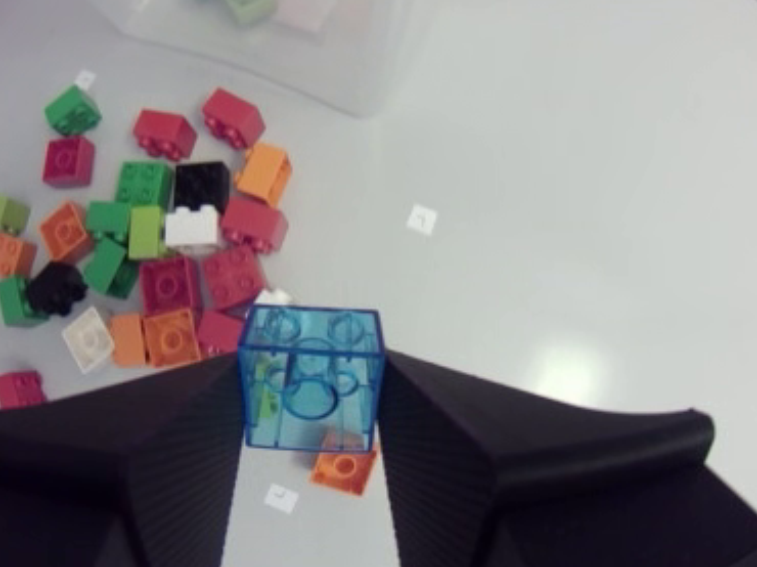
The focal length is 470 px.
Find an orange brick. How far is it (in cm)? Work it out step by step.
Position in the image: (264, 177)
Edges: (254, 195), (276, 147)
Size in the image = sqrt((276 - 254)^2 + (195 - 147)^2) = 53 px
Actual size: about 3.1 cm
Depth = focal length * actual size / size in the image = 470 * 3.1 / 53 = 27.5 cm
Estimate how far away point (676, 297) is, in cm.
25.8
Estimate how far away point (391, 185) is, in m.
0.290
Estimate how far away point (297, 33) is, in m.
0.219
